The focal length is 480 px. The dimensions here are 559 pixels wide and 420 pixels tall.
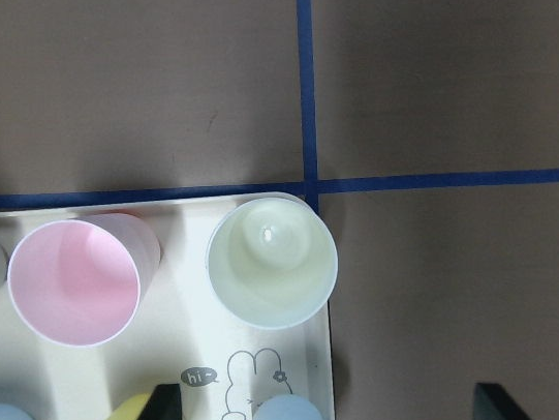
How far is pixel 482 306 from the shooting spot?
14.24 inches

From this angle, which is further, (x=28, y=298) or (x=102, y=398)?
(x=102, y=398)

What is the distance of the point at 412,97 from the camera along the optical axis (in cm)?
34.0

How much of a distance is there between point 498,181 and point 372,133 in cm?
10.0

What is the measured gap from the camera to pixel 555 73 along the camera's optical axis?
334 millimetres

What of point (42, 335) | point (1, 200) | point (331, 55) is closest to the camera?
point (42, 335)

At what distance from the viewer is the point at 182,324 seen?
0.37 meters

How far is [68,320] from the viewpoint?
0.994ft

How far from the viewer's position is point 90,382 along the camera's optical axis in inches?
14.80

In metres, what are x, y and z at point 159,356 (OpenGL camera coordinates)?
(-0.093, -0.114, -0.373)

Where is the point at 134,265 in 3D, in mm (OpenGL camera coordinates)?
(-83, -32, -277)

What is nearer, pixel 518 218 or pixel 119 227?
pixel 119 227

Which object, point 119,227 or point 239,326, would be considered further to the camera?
point 239,326

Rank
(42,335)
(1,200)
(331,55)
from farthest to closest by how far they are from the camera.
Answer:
(1,200) > (331,55) > (42,335)

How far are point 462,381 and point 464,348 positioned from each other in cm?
2.8

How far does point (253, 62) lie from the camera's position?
0.34 meters

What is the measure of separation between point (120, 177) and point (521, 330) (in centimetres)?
32.5

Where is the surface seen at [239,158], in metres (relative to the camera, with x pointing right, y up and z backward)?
(-0.029, 0.037, -0.350)

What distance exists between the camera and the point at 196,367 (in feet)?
1.23

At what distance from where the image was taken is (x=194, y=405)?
1.242ft

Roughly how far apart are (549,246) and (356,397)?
188mm

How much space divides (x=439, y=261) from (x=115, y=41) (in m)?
0.28

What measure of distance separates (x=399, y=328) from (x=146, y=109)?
249mm
